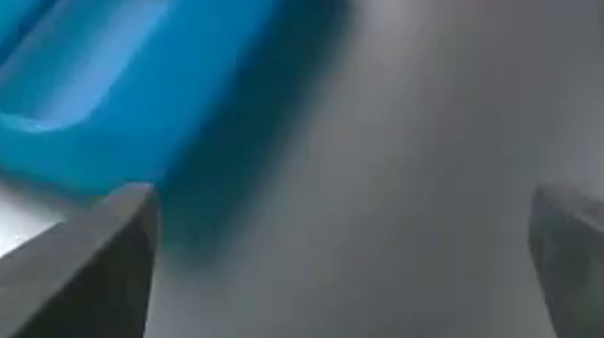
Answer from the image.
Depth comparison of the spot at pixel (189,173) and the spot at pixel (141,318): the farther is the spot at pixel (189,173).
The distance between the lens and the spot at pixel (359,48) is 383 millimetres.
Measured from the camera, the spot at pixel (559,241) is 99 millimetres away.
